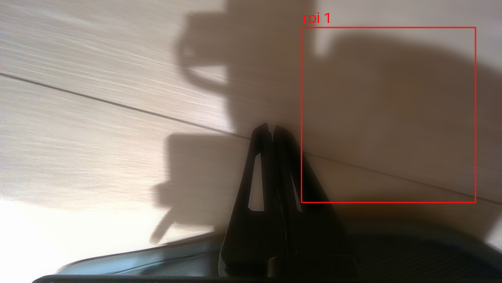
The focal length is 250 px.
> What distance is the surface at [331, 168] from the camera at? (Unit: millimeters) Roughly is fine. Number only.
141
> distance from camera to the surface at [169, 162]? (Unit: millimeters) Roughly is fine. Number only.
134
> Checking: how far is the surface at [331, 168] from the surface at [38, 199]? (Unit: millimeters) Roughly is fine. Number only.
167
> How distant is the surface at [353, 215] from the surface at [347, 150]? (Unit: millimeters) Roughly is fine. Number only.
41
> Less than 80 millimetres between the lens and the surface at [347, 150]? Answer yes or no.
no
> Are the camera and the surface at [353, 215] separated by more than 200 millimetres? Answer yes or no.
no
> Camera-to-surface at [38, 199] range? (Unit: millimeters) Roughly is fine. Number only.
143
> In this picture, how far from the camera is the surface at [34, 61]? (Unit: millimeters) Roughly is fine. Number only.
127
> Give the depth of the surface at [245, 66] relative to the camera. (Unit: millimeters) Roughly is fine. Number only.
123
